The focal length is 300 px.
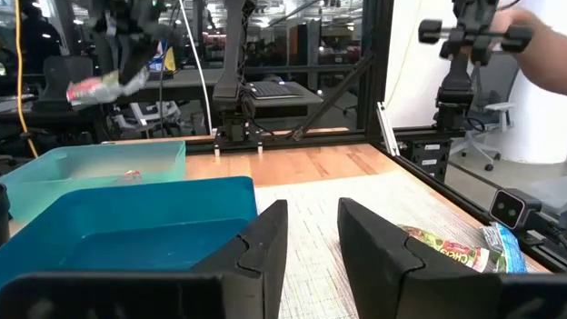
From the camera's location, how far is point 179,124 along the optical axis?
2425 mm

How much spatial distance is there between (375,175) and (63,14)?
11.613 ft

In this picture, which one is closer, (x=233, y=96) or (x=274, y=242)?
(x=274, y=242)

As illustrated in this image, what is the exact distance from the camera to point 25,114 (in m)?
1.69

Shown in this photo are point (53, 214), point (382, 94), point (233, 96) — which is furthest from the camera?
point (382, 94)

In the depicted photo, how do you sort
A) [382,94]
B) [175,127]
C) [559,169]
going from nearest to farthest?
[382,94] < [175,127] < [559,169]

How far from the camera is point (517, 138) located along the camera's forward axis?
9.742 ft

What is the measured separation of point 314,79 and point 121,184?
3354 mm

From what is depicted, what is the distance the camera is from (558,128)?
2706 millimetres

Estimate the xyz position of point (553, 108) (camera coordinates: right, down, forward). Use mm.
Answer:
(2520, -475, 2685)

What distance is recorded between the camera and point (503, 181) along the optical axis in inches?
104.47

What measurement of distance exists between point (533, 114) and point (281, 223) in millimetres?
3689

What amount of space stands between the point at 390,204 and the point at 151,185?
40.0cm

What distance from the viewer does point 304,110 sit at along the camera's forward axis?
114.7 centimetres

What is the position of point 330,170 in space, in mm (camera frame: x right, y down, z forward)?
(109, 25, 683)

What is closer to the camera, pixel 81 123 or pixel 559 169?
pixel 81 123

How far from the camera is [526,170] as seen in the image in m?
2.88

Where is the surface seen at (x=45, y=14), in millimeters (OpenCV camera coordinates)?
(-2268, -1379, 2820)

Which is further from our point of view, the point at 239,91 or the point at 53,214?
the point at 239,91

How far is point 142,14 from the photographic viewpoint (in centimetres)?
44.5

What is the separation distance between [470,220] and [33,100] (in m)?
2.27

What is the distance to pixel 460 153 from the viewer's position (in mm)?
3341

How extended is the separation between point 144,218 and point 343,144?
1.913 feet
